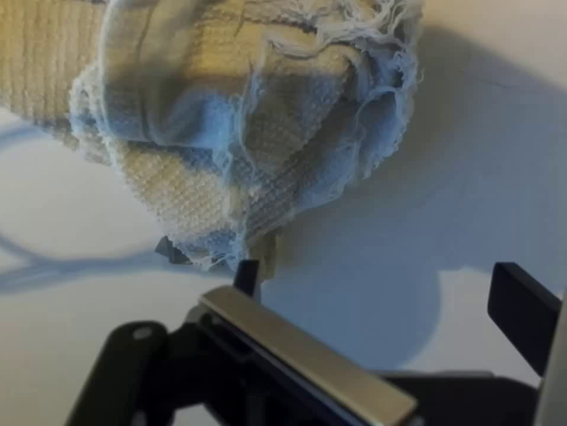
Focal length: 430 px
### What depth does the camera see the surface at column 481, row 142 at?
About 8.7 in from the camera.

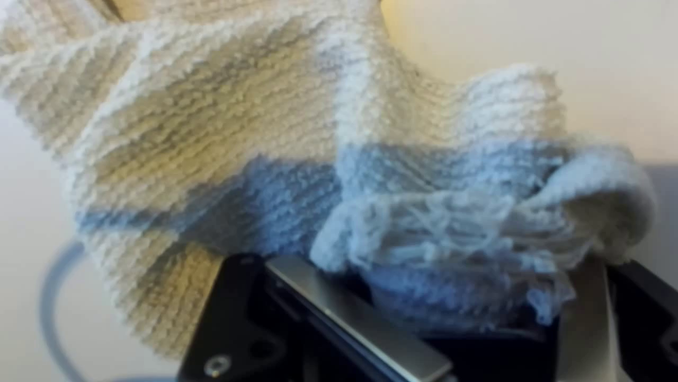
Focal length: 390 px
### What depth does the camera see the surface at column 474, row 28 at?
About 6.1 in from the camera.

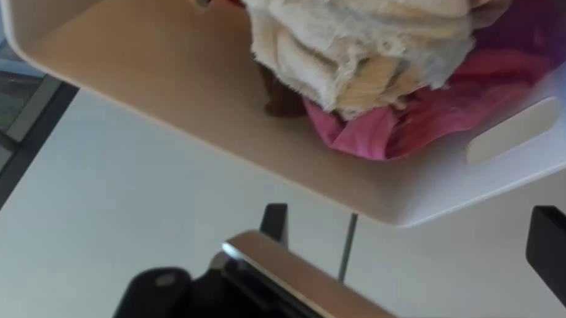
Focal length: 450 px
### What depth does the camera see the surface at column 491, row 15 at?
About 11.1 in from the camera.

